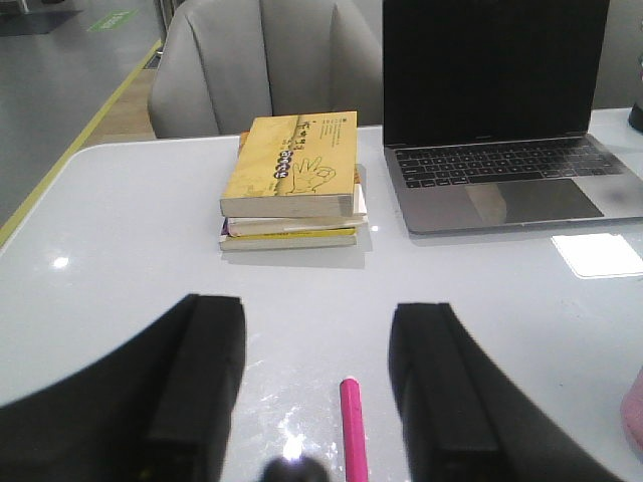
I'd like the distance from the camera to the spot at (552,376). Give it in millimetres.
approximately 405 mm
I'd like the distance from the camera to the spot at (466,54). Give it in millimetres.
approximately 671 mm
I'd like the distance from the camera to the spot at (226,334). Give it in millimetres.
approximately 95 mm
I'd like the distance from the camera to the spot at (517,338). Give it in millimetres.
approximately 437 mm
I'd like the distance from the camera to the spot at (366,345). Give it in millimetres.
approximately 440 mm
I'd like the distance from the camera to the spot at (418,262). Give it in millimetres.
approximately 526 mm
